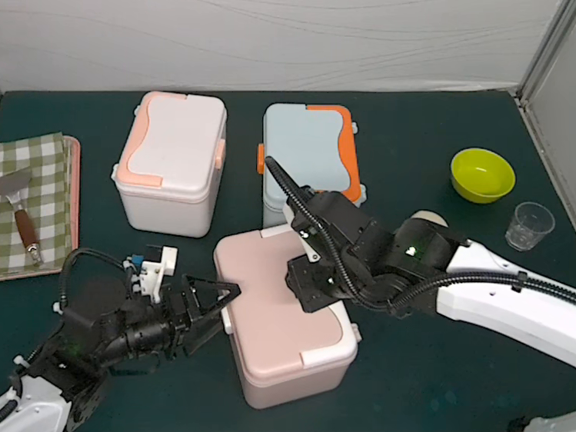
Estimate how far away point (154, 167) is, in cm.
91.7
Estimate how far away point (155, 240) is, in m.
1.04
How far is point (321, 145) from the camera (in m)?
0.95
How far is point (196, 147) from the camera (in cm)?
94.7
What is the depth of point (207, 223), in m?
0.99
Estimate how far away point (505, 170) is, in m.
1.06
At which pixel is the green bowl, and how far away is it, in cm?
(480, 175), 108.3 cm
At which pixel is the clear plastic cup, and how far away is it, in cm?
(531, 220), 99.7 cm
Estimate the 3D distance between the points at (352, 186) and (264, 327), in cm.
27.3
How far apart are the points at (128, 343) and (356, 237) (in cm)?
31.7
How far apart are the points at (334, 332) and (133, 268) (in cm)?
28.5
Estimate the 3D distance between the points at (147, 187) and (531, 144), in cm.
79.6
